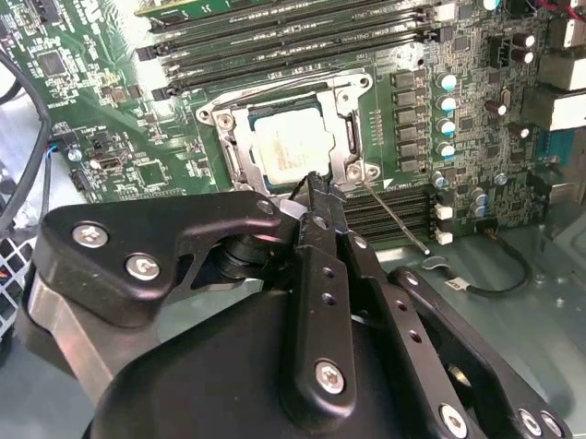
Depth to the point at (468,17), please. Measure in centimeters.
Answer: The range from the camera to the point at (468,17) is 18.9 centimeters.
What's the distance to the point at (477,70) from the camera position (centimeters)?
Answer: The z-distance from the camera to the point at (477,70) is 20.2 centimeters.
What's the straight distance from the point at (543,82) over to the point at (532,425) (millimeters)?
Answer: In the real scene, the point at (543,82) and the point at (532,425) are separated by 191 millimeters, point to point.
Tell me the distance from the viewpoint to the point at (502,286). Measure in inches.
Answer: Relative to the camera, the point at (502,286) sits at a depth of 8.6 inches.
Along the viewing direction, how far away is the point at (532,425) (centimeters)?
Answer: The camera is separated from the point at (532,425) by 7.7 centimeters.
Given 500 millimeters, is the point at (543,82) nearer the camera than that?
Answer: Yes
